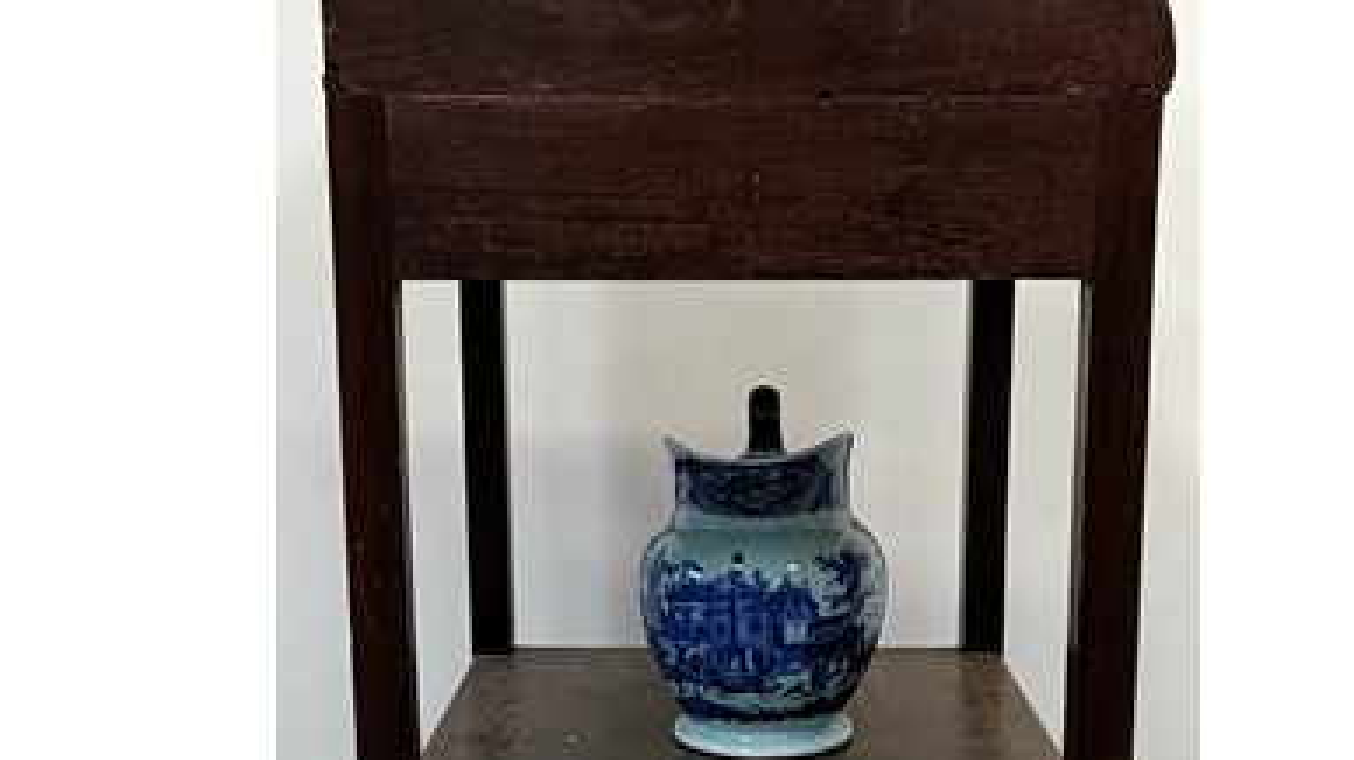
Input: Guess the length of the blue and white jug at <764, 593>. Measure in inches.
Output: about 9.3 inches
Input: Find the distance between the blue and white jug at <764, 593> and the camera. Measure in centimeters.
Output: about 192.7 centimeters
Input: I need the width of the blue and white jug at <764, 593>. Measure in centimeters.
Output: about 15.7 centimeters
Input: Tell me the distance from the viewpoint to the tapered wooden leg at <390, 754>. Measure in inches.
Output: about 69.1 inches
